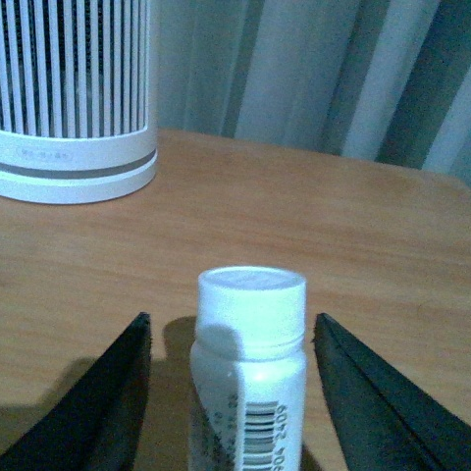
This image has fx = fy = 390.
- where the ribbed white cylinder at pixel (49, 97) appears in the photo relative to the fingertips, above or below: above
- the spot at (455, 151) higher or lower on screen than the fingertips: higher
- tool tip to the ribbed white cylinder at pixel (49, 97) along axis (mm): 137
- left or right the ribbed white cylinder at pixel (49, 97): left
